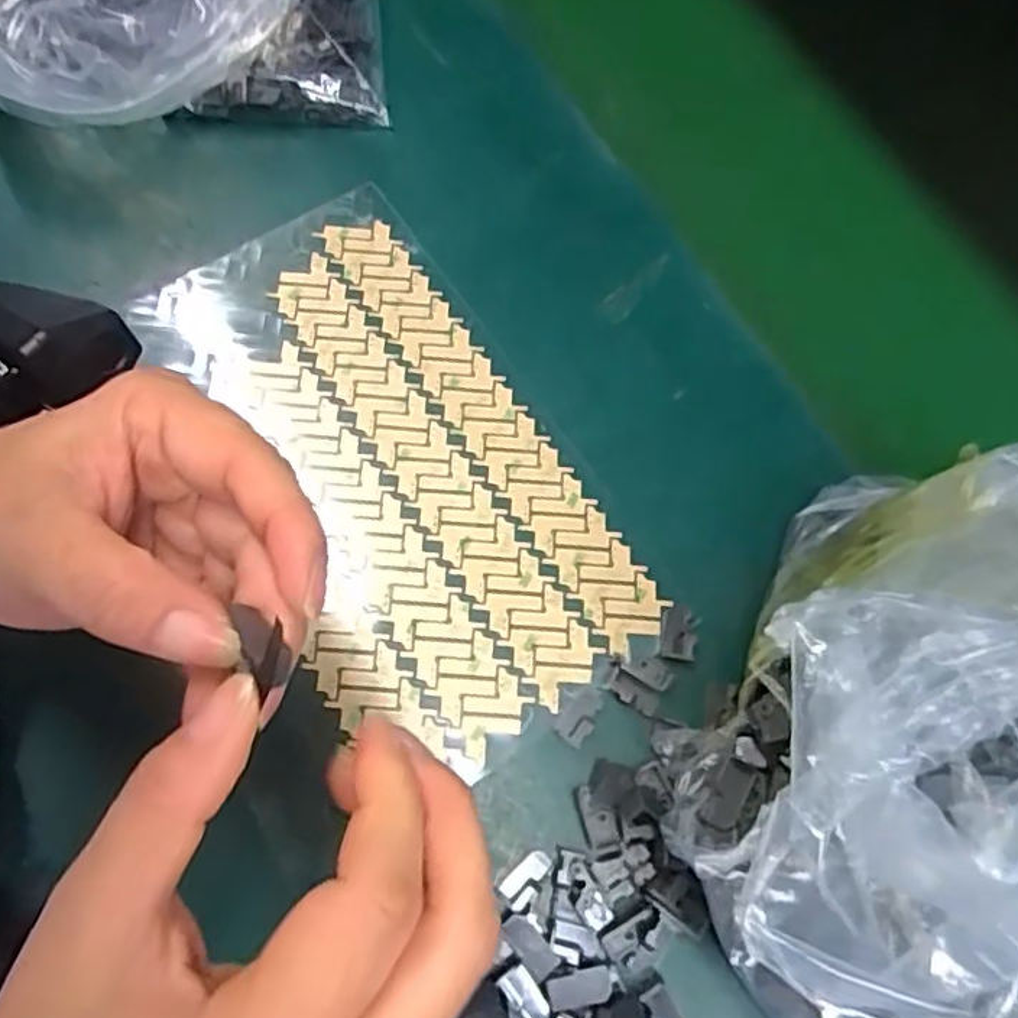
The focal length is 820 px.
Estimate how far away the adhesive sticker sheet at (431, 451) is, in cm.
34.5
